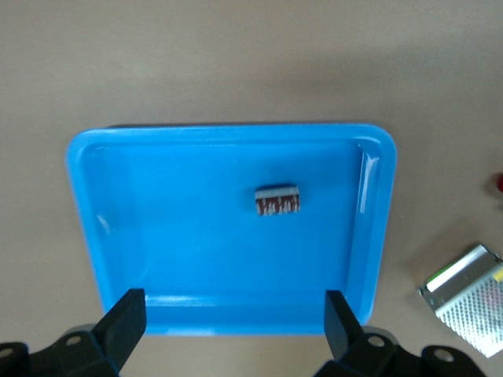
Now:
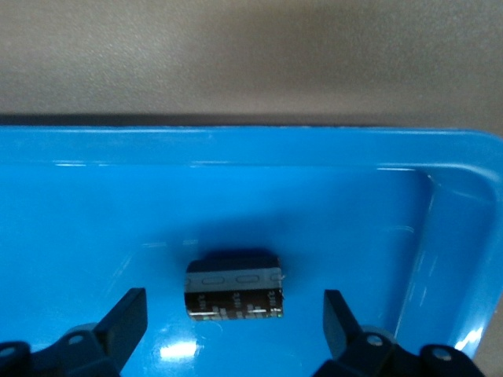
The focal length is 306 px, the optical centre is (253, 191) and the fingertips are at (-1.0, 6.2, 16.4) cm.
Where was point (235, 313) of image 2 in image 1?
[279, 207]
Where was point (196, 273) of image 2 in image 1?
[259, 191]
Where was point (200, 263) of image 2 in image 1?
[262, 187]
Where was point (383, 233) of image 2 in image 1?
[340, 173]
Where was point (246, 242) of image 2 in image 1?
[280, 179]
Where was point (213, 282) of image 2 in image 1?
[268, 193]
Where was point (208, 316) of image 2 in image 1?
[266, 210]
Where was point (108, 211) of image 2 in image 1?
[213, 166]
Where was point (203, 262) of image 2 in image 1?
[263, 186]
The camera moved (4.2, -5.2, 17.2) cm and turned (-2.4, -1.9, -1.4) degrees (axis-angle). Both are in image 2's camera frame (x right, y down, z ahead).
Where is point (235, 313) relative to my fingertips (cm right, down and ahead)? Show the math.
In image 1: (279, 207)
Lens distortion: small
Without the rotation = (279, 207) rotated by (2.4, 1.9, 1.4) degrees = (289, 195)
Shift in y = 195 - 313 = -118 px
Pixels from centre = 195 - 191 = 4 px
Depth = (focal length * move down - pixels from centre * move ahead) / shift = (306 * (-5.2) - 4 * 17.2) / (-118) = (-1591.2 - 68.8) / (-118) = -1660 / (-118) = 14.1 cm
Right of the camera = (x - centre x) * depth / focal length = (235 - 253) * 14.1 / 306 = -0.8 cm
Down from the camera = (y - centre y) * depth / focal length = (313 - 191) * 14.1 / 306 = 5.6 cm
From the fingertips = (right, down, depth) - fingertips = (-0.8, 5.6, 14.1) - (-1.0, 6.2, 16.4) = (0.2, -0.6, -2.3) cm
Would closing now pinch that exact spot? yes
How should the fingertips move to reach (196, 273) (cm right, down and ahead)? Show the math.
In image 1: (259, 191)
Lens distortion: small
Without the rotation = (259, 191) rotated by (2.4, 1.9, 1.4) degrees = (269, 178)
Shift in y = 178 - 273 = -95 px
Pixels from centre = 178 - 191 = -13 px
Depth = (focal length * move down - pixels from centre * move ahead) / shift = (306 * (-5.2) - (-13) * 17.2) / (-95) = (-1591.2 - (-223.6)) / (-95) = -1367.6 / (-95) = 14.4 cm
Right of the camera = (x - centre x) * depth / focal length = (196 - 253) * 14.4 / 306 = -2.7 cm
Down from the camera = (y - centre y) * depth / focal length = (273 - 191) * 14.4 / 306 = 3.9 cm
From the fingertips = (right, down, depth) - fingertips = (-2.7, 3.9, 14.4) - (-1.0, 6.2, 16.4) = (-1.7, -2.3, -2.0) cm
Would closing now pinch that exact spot? no
